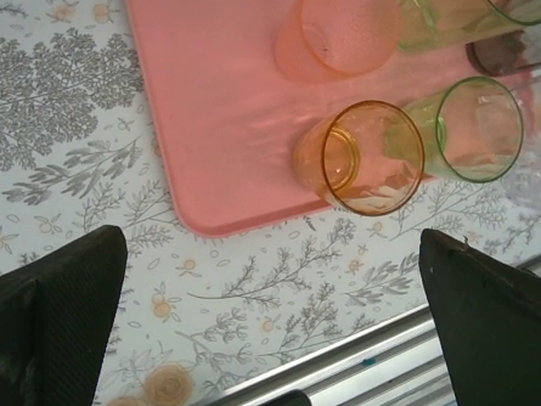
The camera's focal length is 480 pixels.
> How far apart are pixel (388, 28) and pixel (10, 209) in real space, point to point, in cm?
Around 31.4 centimetres, point to point.
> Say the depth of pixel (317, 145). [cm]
I'd estimate 33.7 centimetres.
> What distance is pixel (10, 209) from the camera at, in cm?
The camera is 35.9 centimetres from pixel (10, 209).
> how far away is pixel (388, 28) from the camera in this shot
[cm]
That's 34.2 centimetres.
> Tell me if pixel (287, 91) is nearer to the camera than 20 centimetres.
No
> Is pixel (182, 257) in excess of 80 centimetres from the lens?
No
